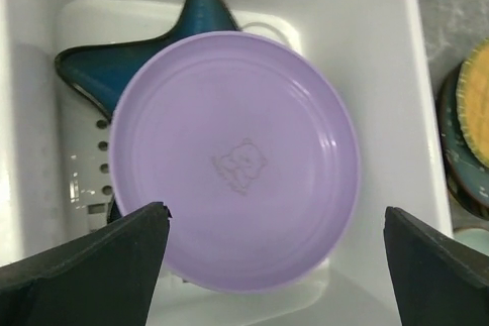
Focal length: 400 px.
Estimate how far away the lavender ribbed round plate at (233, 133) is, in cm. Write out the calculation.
Real size ≈ 19.9 cm
Edges: (151, 60), (321, 261)
Apparent size = sqrt((321 - 151)^2 + (261 - 60)^2) = 263 px
Depth = focal length * real size / apparent size = 400 * 19.9 / 263 = 30.3 cm
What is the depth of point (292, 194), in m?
0.333
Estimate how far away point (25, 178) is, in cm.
20.4
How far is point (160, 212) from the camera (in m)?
0.141
